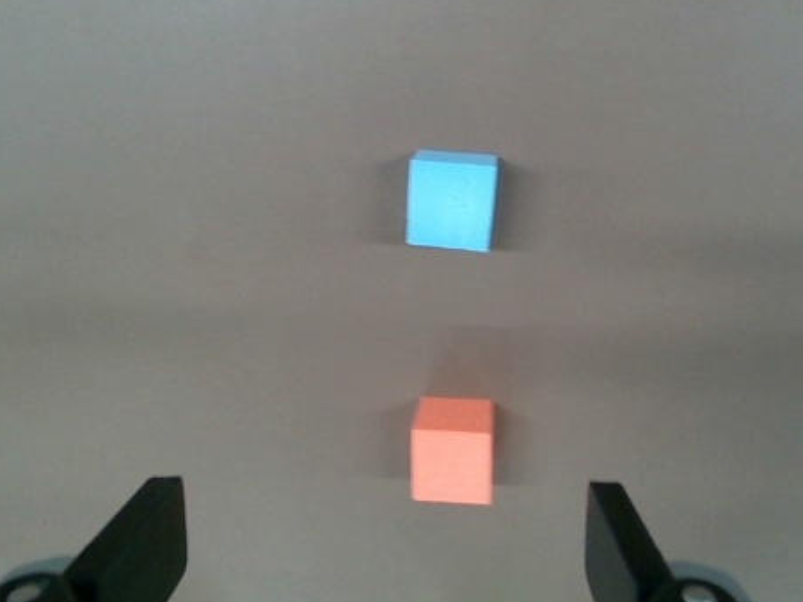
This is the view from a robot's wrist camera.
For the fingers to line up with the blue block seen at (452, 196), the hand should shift 24mm right.
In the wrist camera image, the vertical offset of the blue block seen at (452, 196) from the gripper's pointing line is 58mm up.
